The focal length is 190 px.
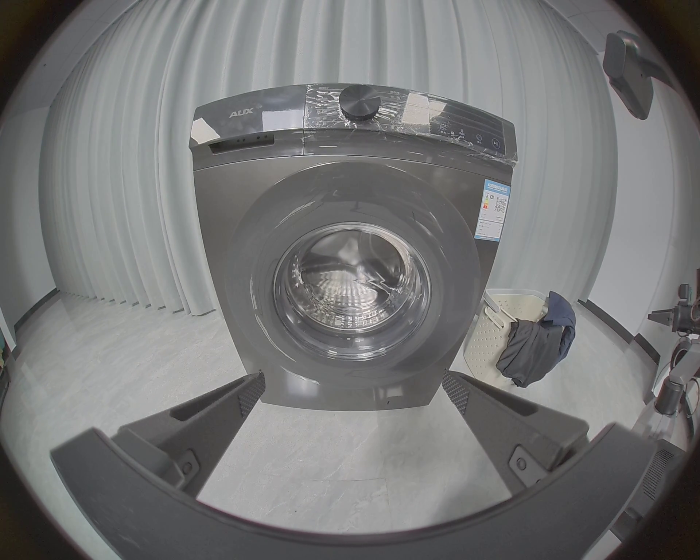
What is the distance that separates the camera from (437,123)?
22.4 centimetres

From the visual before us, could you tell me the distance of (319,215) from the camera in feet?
0.91

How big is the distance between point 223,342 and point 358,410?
719 mm

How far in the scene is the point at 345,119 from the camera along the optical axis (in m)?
0.22

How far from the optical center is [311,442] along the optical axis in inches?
18.67

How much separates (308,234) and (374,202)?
0.12m

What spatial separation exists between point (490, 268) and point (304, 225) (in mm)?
376

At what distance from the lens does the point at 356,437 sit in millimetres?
495

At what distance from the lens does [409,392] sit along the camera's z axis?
522mm

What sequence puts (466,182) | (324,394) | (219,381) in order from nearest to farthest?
1. (466,182)
2. (324,394)
3. (219,381)

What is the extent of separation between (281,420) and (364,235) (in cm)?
64.1

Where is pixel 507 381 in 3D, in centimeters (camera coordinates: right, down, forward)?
(66.2, 42.8, 58.9)

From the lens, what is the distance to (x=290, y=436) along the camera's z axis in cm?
48.3

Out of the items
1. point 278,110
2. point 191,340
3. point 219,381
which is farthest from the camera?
point 191,340

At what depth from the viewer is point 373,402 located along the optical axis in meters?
0.54

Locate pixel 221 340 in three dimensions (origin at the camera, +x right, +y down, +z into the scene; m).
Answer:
(-0.653, 0.311, 0.833)

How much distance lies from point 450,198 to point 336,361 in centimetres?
41.4

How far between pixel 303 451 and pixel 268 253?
1.904 ft

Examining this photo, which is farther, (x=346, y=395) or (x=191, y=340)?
(x=191, y=340)

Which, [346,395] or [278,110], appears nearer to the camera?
[278,110]

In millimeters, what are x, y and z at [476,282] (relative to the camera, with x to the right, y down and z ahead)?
(228, 4, 302)

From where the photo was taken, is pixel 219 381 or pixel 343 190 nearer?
pixel 343 190

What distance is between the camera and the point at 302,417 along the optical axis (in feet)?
1.80
